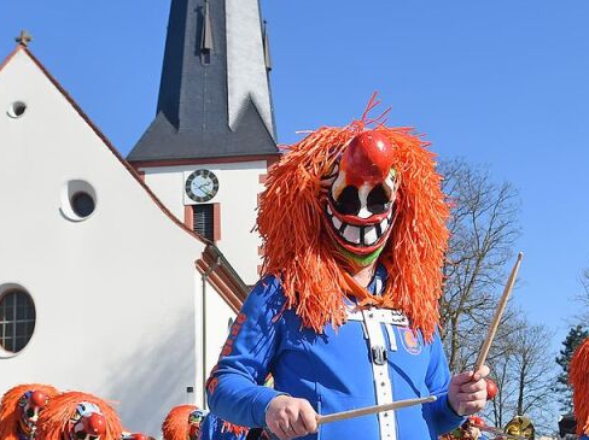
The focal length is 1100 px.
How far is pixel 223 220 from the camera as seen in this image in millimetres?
38007

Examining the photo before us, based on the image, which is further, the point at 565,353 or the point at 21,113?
the point at 565,353

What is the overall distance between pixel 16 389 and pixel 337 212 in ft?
22.3

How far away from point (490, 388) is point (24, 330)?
1125 inches

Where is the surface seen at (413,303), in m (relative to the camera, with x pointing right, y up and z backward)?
(0.42, -0.29, -3.87)

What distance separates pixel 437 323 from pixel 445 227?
360mm

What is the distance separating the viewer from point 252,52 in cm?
4269

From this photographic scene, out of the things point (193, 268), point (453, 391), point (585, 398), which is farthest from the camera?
point (193, 268)

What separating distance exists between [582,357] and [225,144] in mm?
32940

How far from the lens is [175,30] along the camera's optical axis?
42726 mm

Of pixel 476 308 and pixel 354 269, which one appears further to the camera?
pixel 476 308

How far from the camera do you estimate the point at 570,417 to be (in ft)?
47.9

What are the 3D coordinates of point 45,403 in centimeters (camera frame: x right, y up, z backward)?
(-209, -153, -906)

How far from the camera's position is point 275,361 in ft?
12.1

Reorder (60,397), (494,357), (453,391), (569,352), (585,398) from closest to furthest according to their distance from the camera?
(453,391) → (585,398) → (60,397) → (494,357) → (569,352)

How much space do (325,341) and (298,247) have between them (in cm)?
35

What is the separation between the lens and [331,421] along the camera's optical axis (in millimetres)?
3324

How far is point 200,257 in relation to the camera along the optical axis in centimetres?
3015

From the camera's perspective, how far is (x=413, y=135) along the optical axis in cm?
409

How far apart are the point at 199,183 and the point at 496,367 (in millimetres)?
12704

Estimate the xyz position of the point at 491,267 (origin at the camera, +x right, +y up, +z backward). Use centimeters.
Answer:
(572, -138, -3233)

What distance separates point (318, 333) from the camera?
3.60 metres

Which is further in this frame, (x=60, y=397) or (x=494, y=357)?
(x=494, y=357)
